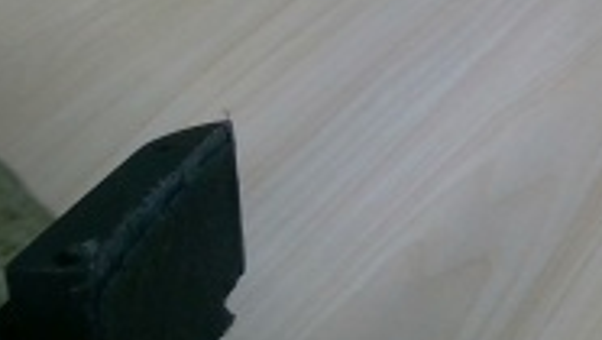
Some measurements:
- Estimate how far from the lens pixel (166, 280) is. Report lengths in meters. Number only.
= 0.08
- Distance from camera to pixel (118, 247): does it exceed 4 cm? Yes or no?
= Yes.
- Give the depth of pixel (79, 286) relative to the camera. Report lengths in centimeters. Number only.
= 7
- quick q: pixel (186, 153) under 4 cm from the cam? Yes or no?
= No.
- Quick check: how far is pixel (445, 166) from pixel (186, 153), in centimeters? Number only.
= 18
